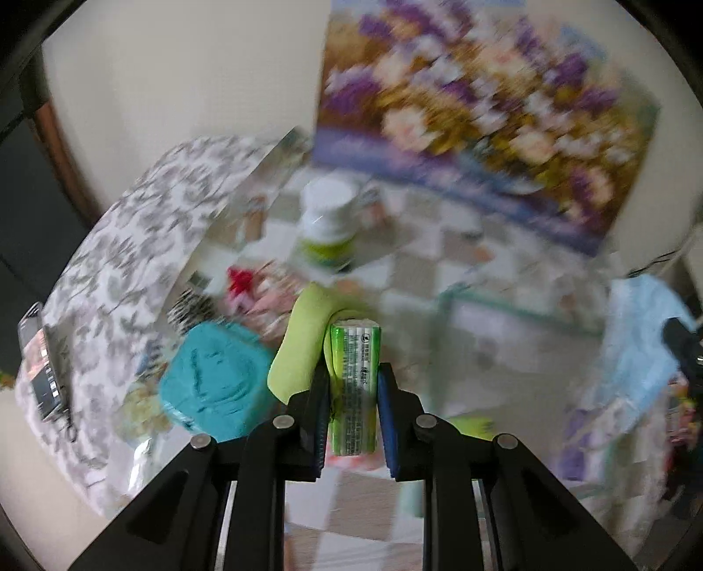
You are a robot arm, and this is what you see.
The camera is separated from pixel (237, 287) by eleven inches.
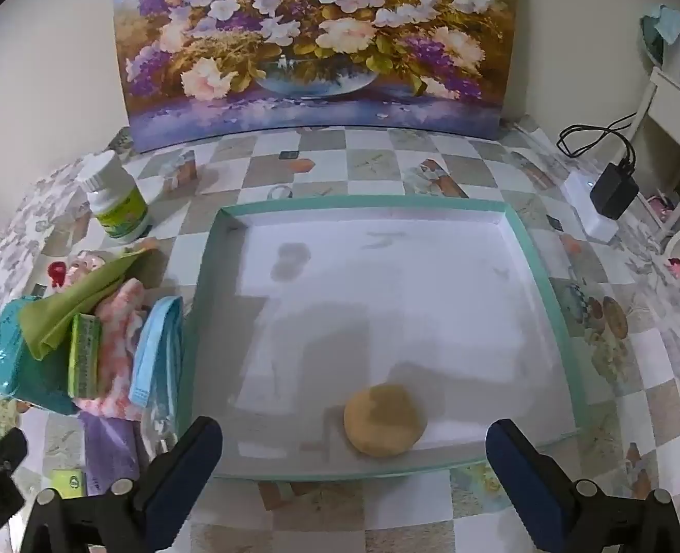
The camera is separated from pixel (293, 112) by seventeen inches.
